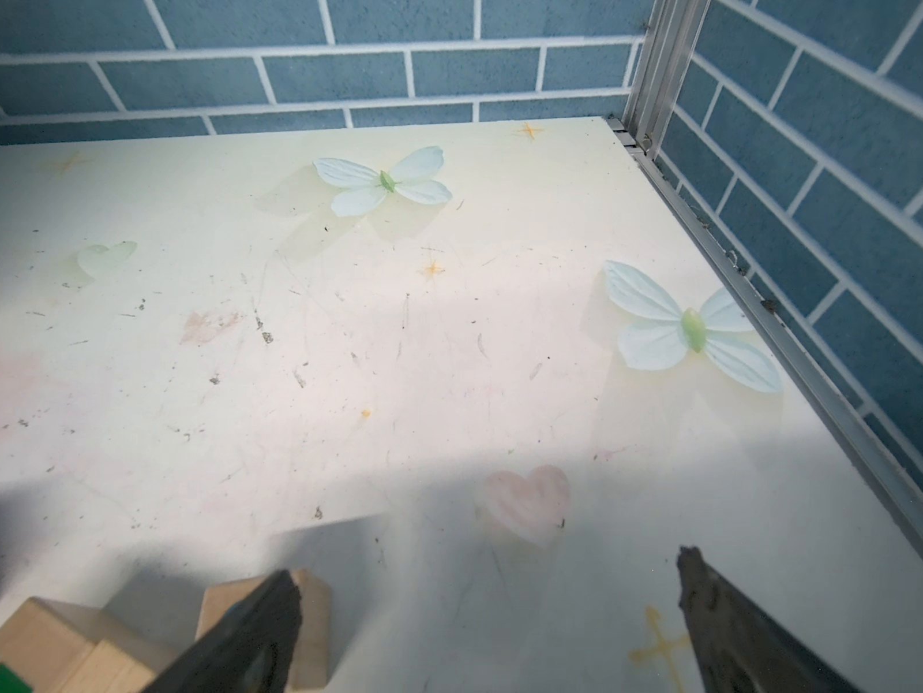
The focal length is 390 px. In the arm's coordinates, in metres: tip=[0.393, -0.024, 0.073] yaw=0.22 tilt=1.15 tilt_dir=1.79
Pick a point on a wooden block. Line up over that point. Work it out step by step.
Wooden block: at (221, 595)
Spot straight below the gripper: (475, 617)
Gap right in the picture ≈ -0.078 m
Gap up in the picture ≈ 0.000 m
Picture right, in the arm's axes = (cos(yaw), sin(yaw)) = (cos(0.22), sin(0.22)) = (0.976, 0.218)
Picture up, in the arm's axes = (-sin(yaw), cos(yaw)) = (-0.218, 0.976)
Move = gap right · picture right + gap up · picture up = -0.078 · (0.976, 0.218) + 0.000 · (-0.218, 0.976) = (-0.076, -0.017) m
New position = tip + move = (0.393, -0.024) + (-0.076, -0.017) = (0.317, -0.041) m
Length of the move = √((-0.076)² + (-0.017)²) = 0.078 m
Lined up before the move (within 0.02 m)? 0.078 ≥ 0.02, so no
